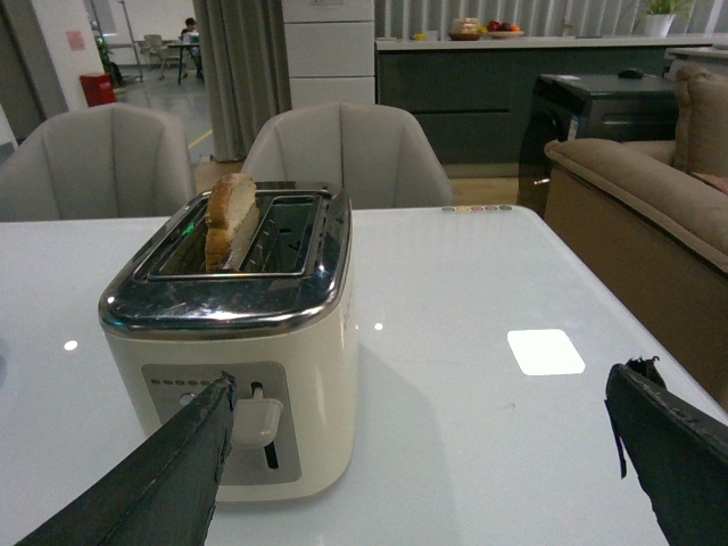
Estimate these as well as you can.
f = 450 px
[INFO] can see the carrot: False
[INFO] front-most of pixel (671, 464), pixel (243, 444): Pixel (671, 464)
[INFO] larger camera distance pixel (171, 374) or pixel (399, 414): Pixel (399, 414)
